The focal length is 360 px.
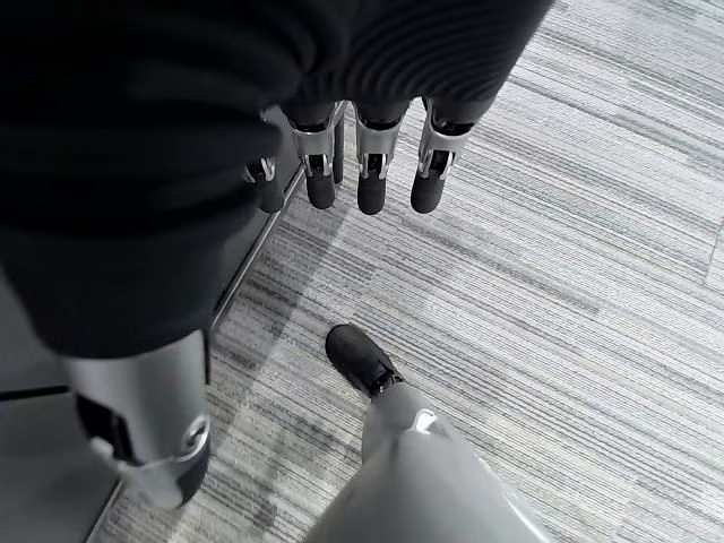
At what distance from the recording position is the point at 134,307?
6.3 cm

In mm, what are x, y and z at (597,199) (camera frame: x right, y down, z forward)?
(418, -150, 590)

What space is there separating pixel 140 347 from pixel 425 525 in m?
0.12

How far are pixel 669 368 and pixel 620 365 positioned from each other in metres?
0.07

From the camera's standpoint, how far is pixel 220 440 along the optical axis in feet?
1.78

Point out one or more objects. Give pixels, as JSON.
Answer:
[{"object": "carpet floor", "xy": [587, 283]}]

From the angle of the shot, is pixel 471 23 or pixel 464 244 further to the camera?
pixel 464 244

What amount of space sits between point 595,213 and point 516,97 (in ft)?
0.81

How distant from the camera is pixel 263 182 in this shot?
0.16 m

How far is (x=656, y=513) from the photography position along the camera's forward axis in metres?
0.49

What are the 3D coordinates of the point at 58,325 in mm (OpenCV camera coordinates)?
(-50, 6, 62)

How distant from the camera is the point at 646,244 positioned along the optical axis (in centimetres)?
57.0

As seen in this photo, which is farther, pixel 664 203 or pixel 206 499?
pixel 664 203

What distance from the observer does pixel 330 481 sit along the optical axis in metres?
0.53

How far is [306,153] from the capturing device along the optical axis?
0.15 meters

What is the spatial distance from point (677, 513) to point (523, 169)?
1.824ft

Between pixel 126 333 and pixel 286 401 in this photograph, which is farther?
pixel 286 401

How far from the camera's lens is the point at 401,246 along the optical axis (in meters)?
0.59
